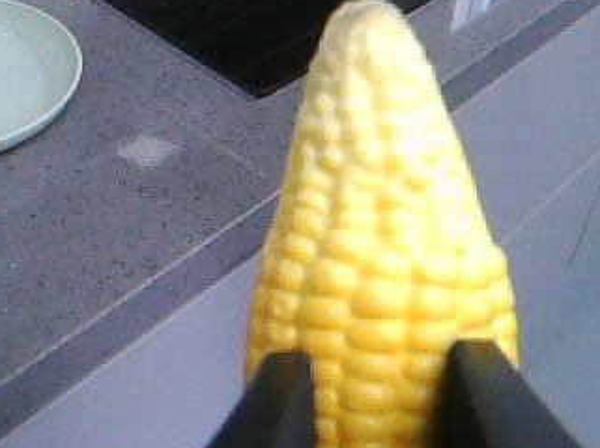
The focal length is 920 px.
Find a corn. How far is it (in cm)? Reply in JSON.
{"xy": [385, 269], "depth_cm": 11.3}
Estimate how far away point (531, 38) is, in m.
0.881
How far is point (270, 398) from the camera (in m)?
0.099
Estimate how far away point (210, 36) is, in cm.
77.1
